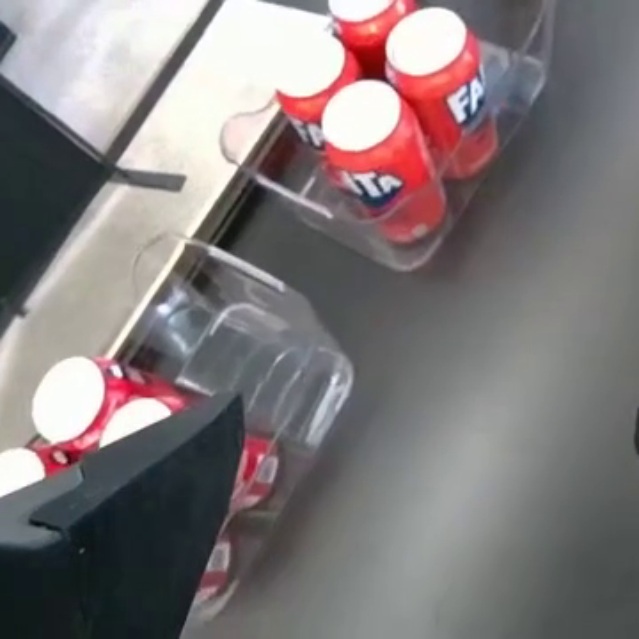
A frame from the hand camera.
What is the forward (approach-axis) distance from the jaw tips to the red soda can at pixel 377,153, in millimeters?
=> 293mm.
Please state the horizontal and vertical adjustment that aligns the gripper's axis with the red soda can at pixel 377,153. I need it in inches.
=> It's 0.7in left and 1.3in up.
